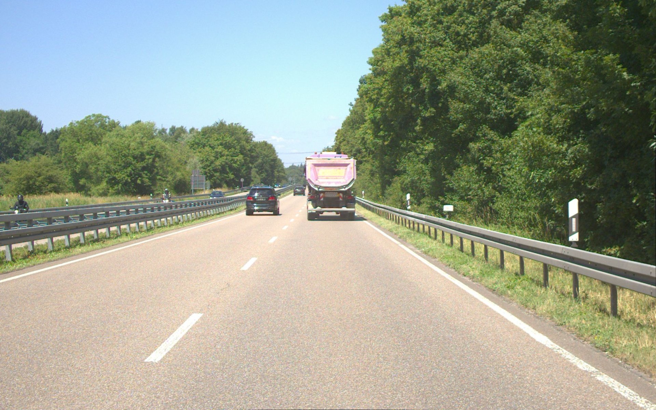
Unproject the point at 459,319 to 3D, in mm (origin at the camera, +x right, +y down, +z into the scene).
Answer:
(1589, 1408, 13957)

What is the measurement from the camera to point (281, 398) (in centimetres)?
867

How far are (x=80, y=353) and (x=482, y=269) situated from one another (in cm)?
1137

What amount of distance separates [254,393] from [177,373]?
1.11 m

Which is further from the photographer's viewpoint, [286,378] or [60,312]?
[60,312]

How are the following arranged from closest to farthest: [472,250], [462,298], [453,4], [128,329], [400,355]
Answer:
[400,355], [128,329], [462,298], [472,250], [453,4]

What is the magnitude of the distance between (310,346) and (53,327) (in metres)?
3.09

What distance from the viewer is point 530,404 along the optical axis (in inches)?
331

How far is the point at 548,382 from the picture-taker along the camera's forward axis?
939 cm

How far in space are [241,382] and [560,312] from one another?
6.01 m

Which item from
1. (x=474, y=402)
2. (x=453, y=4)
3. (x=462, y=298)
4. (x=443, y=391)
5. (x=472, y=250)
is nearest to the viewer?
(x=474, y=402)

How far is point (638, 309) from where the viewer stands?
547 inches

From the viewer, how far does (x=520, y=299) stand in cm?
1623

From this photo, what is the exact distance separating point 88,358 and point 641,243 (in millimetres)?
11012

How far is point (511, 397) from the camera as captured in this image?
8706 millimetres

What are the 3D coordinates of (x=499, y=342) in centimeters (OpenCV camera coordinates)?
(175, 142, 1178)

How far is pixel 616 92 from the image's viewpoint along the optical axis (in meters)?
17.8

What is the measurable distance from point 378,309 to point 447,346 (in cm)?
354

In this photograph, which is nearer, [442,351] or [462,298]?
[442,351]

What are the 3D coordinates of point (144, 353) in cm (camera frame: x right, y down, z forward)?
(-168, 140, 1080)

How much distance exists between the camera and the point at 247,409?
811 cm

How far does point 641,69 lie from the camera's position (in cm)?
1931

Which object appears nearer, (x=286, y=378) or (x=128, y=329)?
(x=286, y=378)
